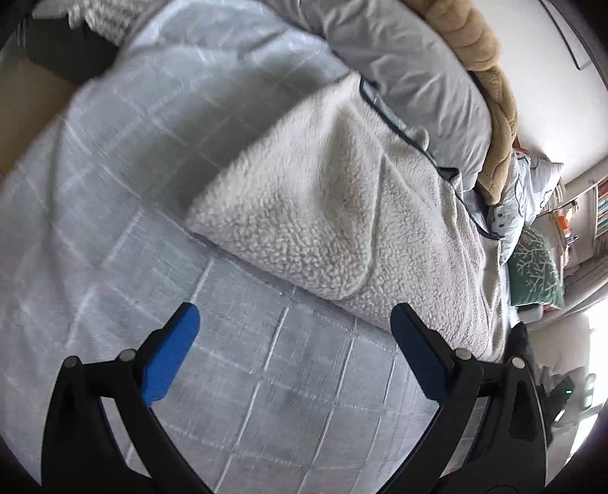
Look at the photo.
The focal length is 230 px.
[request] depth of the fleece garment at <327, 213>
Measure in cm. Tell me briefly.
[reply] 18.1 cm from the camera.
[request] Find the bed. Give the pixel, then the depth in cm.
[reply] <114, 190>, 14.1 cm
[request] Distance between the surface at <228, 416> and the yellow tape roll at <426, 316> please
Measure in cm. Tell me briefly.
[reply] This image doesn't seem to have a yellow tape roll in it.
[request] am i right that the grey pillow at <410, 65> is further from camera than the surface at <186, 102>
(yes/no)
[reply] yes
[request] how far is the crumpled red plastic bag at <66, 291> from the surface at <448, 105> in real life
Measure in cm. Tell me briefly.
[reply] I can't tell, because I don't see any crumpled red plastic bag.
